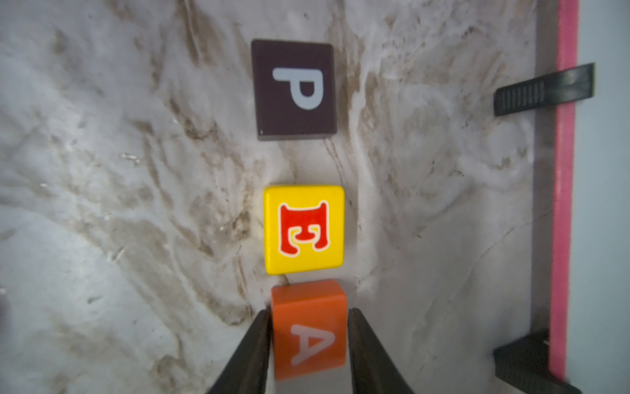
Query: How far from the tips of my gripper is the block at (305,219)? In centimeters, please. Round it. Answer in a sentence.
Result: Right now, the block at (305,219) is 5 centimeters from the gripper tips.
